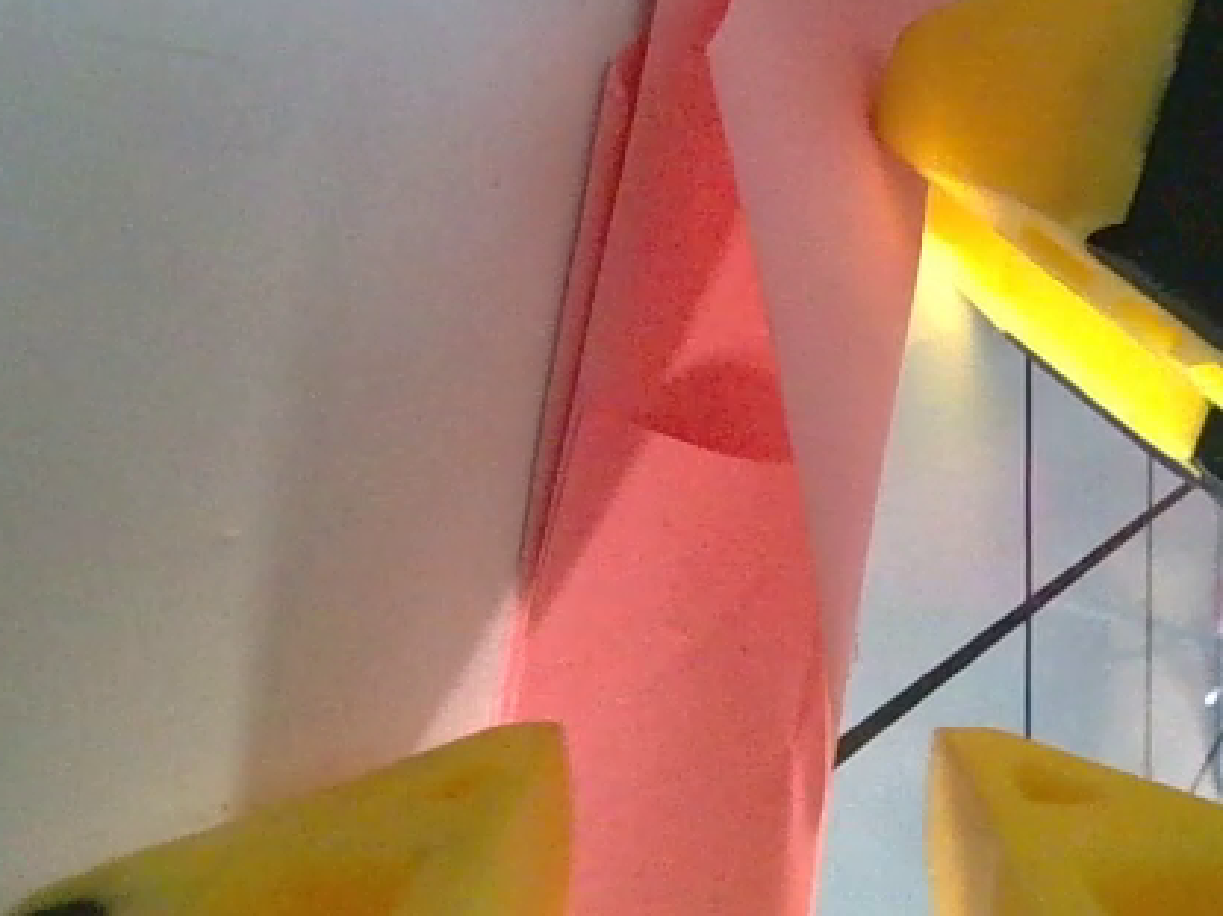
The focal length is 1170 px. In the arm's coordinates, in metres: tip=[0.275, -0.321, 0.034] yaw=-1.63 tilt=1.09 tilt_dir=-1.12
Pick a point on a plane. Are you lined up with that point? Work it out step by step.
Plane: at (729, 381)
Where the gripper would land if lowered straight down: (501, 726)
Gap right in the image ≈ 0.021 m
Gap up in the image ≈ 0.031 m
Image right, in the arm's axes = (cos(yaw), sin(yaw)) = (cos(-1.63), sin(-1.63)) = (-0.059, -0.998)
Image up, in the arm's axes = (-sin(yaw), cos(yaw)) = (0.998, -0.059)
Move = gap right × image right + gap up × image up = 0.021 × (-0.059, -0.998) + 0.031 × (0.998, -0.059) = (0.030, -0.023) m
Target = tip + move = (0.275, -0.321) + (0.030, -0.023) = (0.305, -0.344) m
Distance to move = √(0.030² + (-0.023)²) = 0.038 m
Lined up (within 0.02 m)? 0.038 ≥ 0.02, so no
